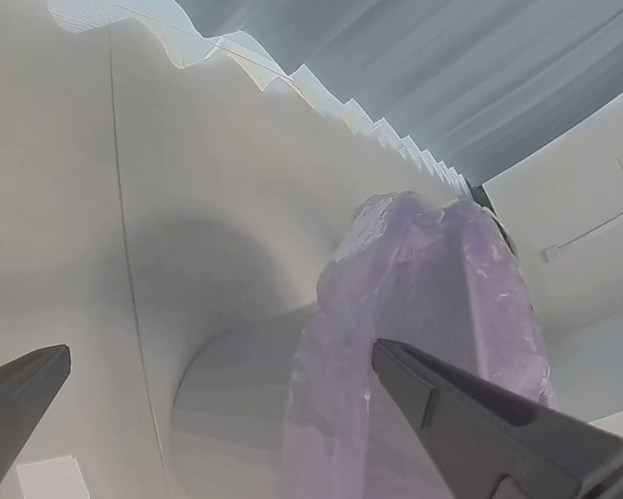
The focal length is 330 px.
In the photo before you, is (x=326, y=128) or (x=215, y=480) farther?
(x=326, y=128)

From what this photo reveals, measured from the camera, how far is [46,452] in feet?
0.512

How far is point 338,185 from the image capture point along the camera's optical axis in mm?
607

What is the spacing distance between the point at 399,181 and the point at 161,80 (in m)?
0.691

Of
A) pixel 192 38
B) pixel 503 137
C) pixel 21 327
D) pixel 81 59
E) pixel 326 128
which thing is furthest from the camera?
pixel 503 137

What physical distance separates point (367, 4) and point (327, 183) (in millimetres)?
320

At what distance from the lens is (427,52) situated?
685 millimetres

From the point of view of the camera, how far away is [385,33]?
59.7cm

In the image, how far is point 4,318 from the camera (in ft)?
0.518

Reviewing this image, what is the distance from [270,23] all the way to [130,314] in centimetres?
53.6

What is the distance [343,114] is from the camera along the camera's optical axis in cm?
78.3

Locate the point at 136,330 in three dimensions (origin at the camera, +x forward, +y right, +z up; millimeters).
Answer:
(245, -140, -73)

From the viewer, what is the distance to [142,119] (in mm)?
312

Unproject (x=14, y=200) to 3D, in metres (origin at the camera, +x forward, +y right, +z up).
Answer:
(0.183, -0.228, 0.030)

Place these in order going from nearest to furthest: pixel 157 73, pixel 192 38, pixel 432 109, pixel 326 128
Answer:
pixel 157 73 → pixel 192 38 → pixel 326 128 → pixel 432 109

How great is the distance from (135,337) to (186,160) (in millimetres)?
207

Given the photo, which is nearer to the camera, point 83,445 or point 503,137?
point 83,445

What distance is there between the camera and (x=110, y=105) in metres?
0.283

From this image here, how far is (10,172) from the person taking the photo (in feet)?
0.603

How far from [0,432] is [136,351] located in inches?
8.28

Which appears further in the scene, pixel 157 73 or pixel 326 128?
pixel 326 128

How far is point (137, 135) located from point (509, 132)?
151.3cm

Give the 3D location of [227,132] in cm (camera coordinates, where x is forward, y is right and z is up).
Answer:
(42.0, -11.1, 16.0)
